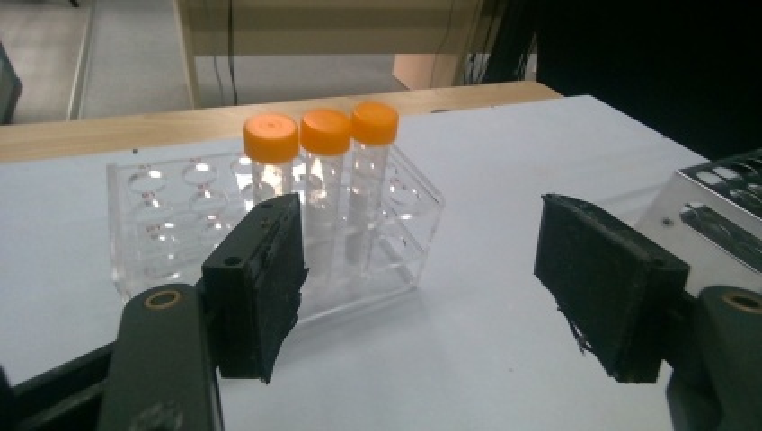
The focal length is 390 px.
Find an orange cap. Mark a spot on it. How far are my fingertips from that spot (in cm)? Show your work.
Where the fingertips would meet: at (415, 222), depth ≈ 11.2 cm
Orange cap: at (270, 139), depth ≈ 14.4 cm
Forward = object depth − fingertip depth = 14.4 − 11.2 = 3.2 cm
Right of the fingertips ≈ -5.0 cm
Down from the fingertips ≈ -3.0 cm
Total distance = √(forward² + right² + down²) = √(3.2² + (-5.0)² + (-3.0)²) = 6.7 cm
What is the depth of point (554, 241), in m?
0.10
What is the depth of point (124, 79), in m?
1.85
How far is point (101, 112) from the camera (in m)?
1.59
